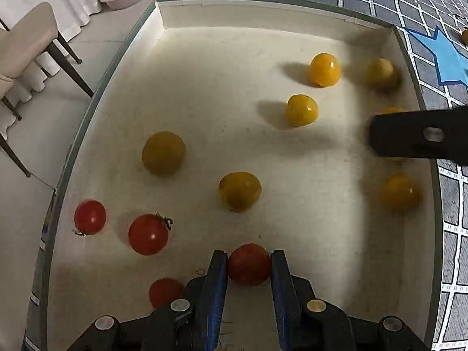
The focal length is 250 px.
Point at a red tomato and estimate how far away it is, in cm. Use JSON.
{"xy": [249, 264], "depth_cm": 11.3}
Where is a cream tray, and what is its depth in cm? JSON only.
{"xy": [206, 87], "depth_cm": 16.4}
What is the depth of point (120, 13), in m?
1.034
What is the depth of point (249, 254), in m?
0.115
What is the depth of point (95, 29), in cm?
101.0
